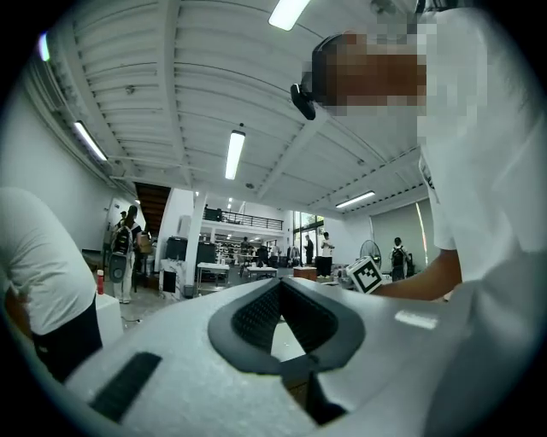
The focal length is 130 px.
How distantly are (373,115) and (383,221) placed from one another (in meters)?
3.83

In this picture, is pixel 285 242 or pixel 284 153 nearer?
pixel 284 153

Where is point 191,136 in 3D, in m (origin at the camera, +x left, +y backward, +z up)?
(1.480, -1.795, 1.391)

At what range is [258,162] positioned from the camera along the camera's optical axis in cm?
252.8

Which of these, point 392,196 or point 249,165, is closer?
point 249,165

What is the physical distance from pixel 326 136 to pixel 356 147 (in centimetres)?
61.7

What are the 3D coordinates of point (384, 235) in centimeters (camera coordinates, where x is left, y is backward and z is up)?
(-377.7, -370.6, -68.4)

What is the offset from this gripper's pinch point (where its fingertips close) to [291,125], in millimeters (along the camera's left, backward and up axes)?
(-225, -1548, 1405)

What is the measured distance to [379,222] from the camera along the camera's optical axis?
391.5 centimetres

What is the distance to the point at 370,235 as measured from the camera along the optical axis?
12.938ft

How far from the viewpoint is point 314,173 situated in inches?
109.54

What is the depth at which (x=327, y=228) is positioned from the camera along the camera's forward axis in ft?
17.34

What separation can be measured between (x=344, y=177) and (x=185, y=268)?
13.797ft

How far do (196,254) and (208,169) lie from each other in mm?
2066

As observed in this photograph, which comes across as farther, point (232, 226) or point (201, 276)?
point (232, 226)

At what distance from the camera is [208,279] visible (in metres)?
2.90

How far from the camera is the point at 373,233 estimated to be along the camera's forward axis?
156.64 inches

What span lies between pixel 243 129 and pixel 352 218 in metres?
4.68

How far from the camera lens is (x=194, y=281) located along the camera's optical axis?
2792 millimetres

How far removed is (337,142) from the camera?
187.6 centimetres

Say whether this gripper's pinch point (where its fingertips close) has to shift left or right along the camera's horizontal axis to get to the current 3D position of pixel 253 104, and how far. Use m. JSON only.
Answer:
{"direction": "left", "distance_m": 0.303}

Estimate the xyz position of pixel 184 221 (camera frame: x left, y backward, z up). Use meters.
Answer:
(3.162, -3.895, -0.172)

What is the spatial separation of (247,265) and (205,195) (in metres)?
2.64

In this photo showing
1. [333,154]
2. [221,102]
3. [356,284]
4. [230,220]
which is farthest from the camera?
[230,220]

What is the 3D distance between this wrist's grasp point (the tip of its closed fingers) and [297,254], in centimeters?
512.6

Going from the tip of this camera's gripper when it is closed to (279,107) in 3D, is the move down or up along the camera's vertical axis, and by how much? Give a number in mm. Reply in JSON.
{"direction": "up", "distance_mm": 1494}

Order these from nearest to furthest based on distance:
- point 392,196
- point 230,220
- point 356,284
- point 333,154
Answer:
point 356,284 → point 333,154 → point 392,196 → point 230,220
